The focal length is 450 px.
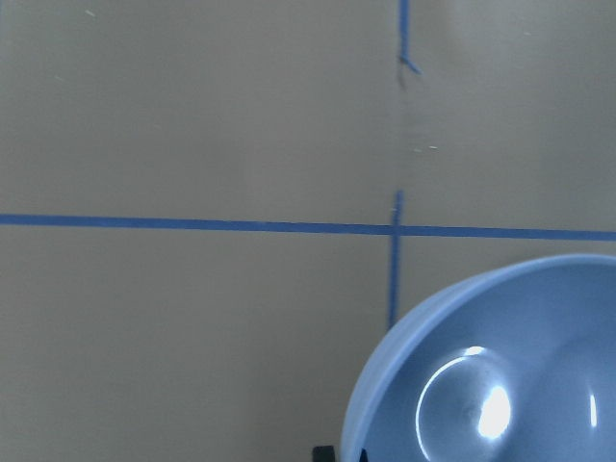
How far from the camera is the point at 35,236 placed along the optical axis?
1.364 feet

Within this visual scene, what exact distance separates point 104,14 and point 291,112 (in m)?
0.20

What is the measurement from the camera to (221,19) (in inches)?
17.16

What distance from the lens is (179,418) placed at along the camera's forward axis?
1.371 ft

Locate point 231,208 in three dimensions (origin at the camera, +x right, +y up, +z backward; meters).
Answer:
(-0.074, 0.024, -0.431)

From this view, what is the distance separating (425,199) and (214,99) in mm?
230

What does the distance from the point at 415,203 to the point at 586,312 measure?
260 millimetres

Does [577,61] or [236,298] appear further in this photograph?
[577,61]

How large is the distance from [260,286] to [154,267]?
10.1cm

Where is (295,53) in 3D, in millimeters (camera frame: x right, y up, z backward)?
(-12, 177, -441)

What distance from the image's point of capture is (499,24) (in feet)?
1.50

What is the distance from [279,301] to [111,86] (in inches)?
10.29

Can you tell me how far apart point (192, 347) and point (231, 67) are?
0.27 metres

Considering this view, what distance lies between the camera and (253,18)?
1.438ft

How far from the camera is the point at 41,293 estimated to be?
0.41m

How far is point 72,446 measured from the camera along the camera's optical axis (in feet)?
1.35

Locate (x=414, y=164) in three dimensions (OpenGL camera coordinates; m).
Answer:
(0.106, 0.069, -0.446)

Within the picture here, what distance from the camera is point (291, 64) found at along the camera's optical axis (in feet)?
1.44

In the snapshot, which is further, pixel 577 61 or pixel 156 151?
pixel 577 61

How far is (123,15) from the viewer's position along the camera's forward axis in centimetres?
42.9
